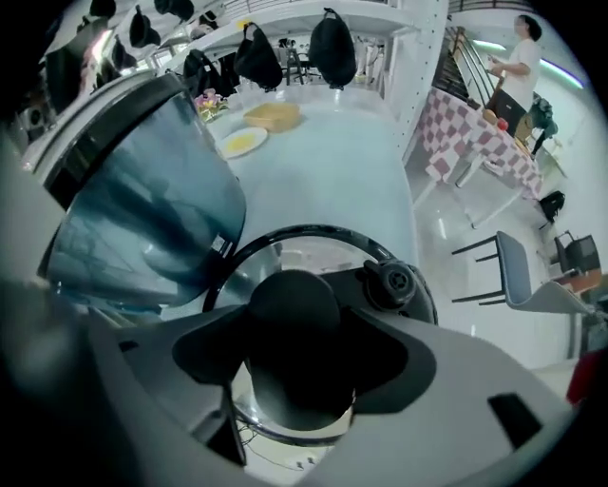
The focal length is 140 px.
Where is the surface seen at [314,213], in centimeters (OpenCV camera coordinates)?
(2.0, -4.1, 22.3)

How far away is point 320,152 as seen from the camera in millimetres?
288

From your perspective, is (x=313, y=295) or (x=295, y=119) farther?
(x=295, y=119)

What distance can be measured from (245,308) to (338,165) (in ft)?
0.94

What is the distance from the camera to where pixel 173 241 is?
103mm

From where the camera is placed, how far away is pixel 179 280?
0.12 m

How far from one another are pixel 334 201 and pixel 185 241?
0.693ft

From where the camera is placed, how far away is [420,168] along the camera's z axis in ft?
3.67

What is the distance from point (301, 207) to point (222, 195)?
0.12 metres

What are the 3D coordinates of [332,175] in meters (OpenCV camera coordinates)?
(0.059, -0.122, 0.255)

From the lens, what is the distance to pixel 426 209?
0.96 meters

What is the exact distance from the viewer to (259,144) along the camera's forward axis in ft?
1.04

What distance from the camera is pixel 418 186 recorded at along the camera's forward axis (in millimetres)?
1047

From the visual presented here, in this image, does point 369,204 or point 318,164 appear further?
point 318,164

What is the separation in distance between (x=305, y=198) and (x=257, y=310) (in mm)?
191

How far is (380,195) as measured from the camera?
0.748 feet

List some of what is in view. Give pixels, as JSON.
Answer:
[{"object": "black-rimmed glass lid", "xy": [284, 252]}]

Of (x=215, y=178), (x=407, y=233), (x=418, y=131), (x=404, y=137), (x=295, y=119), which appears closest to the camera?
(x=215, y=178)
